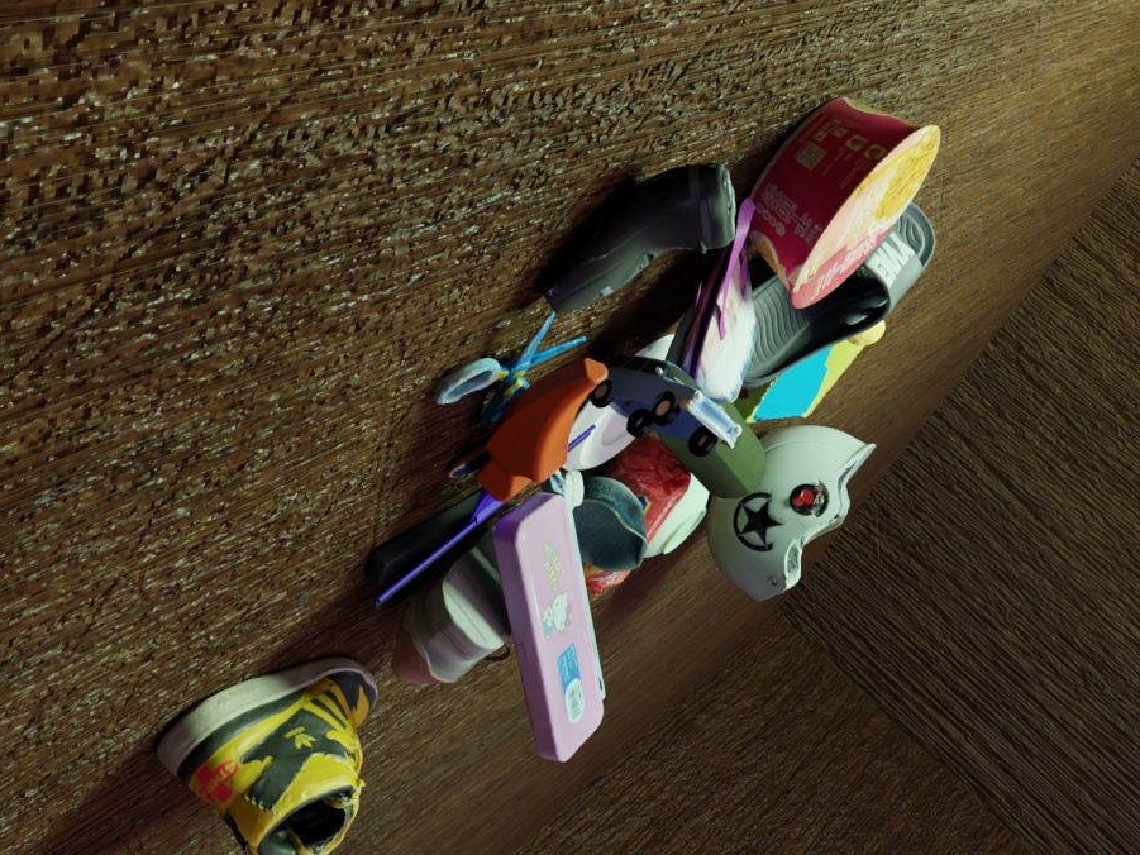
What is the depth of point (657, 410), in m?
0.846
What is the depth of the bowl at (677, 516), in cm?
126.4
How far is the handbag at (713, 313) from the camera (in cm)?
91.0
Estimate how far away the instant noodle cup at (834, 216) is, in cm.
94.1
